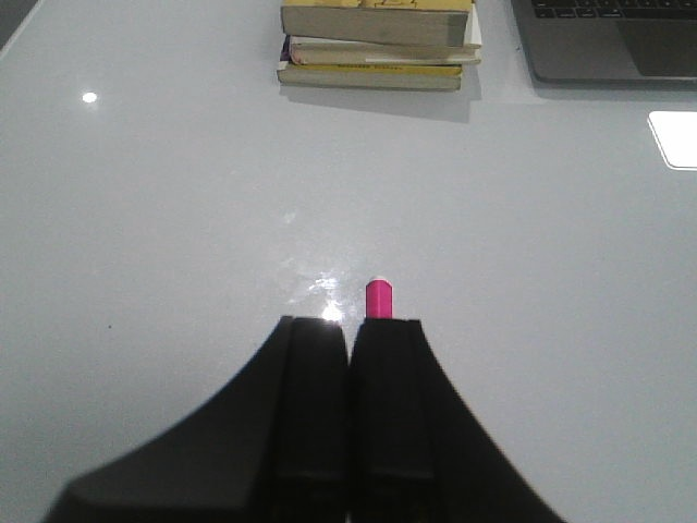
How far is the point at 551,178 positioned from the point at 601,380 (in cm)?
15.2

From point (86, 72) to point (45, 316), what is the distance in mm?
247

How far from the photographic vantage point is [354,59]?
440 mm

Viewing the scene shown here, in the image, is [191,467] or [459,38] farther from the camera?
[459,38]

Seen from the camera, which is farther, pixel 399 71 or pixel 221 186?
pixel 399 71

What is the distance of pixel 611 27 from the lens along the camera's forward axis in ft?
1.591

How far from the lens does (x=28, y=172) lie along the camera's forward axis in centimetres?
39.4

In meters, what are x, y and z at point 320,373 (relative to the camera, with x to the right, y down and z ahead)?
(-0.005, 0.024, 0.095)

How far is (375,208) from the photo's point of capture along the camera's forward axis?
37.0 centimetres

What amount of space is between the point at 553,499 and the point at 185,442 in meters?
0.240

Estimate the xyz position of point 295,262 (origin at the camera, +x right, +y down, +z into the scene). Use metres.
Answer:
(-0.035, 0.016, 0.342)

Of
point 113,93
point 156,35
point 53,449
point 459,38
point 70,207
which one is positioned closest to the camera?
point 53,449

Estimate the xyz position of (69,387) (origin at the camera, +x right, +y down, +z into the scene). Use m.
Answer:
(-0.152, 0.081, 0.293)

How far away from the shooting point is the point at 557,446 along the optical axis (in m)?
0.271

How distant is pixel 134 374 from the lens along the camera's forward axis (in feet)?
0.973

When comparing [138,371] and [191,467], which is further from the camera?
[138,371]

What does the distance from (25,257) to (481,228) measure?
0.977ft

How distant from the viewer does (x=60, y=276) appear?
0.338 meters

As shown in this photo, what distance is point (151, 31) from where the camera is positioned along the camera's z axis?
509 millimetres

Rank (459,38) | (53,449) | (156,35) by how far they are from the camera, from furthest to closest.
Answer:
(156,35) > (459,38) > (53,449)

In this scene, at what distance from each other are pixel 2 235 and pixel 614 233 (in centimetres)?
40.5

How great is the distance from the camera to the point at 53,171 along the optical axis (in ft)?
1.295
